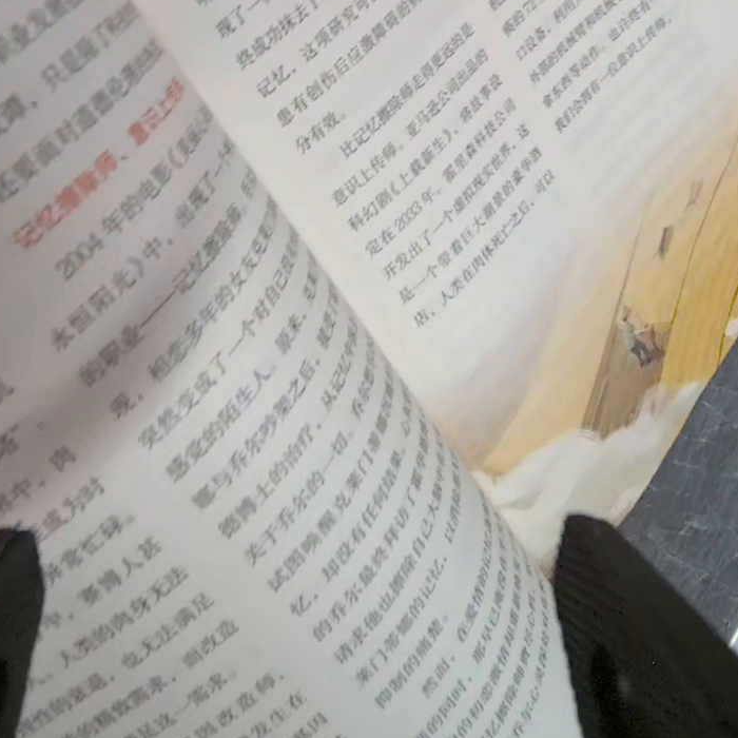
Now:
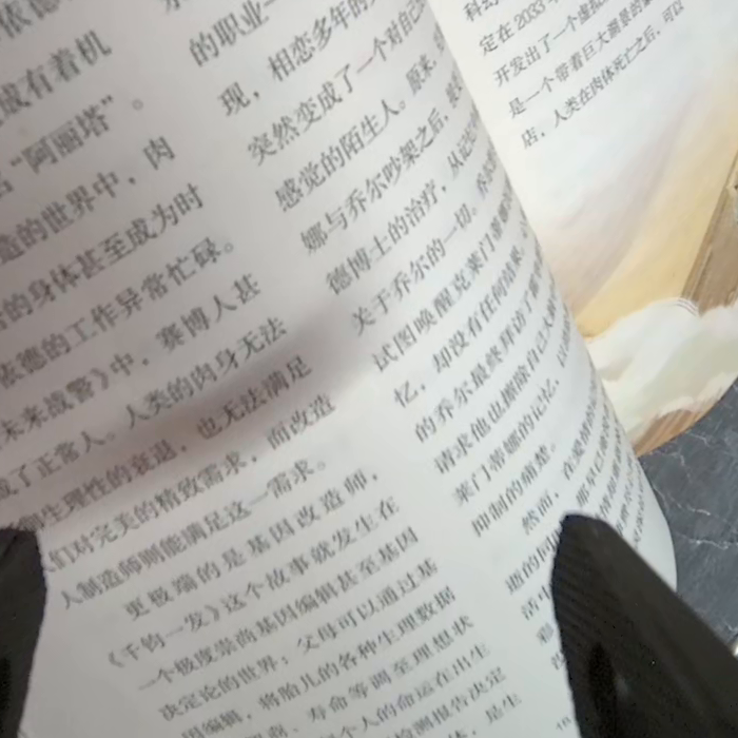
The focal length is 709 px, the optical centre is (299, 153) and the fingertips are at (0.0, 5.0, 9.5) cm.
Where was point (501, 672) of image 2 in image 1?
out of view
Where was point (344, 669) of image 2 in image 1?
out of view
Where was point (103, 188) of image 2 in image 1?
[19, 492]
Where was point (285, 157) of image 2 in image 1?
[171, 440]
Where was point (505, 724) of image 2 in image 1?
out of view
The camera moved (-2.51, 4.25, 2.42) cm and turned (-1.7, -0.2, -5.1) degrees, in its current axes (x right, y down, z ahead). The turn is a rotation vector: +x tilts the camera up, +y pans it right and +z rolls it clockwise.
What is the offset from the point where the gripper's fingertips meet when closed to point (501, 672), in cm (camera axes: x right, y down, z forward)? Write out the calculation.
In image 1: out of view, so can't triangulate
Estimated depth ≈ 15.2 cm
Right of the camera ≈ 4.3 cm
Down from the camera ≈ 10.4 cm
Offset = (right, down, depth) - fingertips = (4.3, 10.4, 15.2) - (0.0, 5.0, 9.5) = (4.3, 5.4, 5.7) cm
Is that point where the fingertips would close? no
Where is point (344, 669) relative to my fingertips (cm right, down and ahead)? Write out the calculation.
In image 1: out of view, so can't triangulate
Estimated depth ≈ 14.4 cm
Right of the camera ≈ 0.9 cm
Down from the camera ≈ 9.8 cm
Offset = (right, down, depth) - fingertips = (0.9, 9.8, 14.4) - (0.0, 5.0, 9.5) = (0.9, 4.8, 4.9) cm
Is that point where the fingertips would close? no
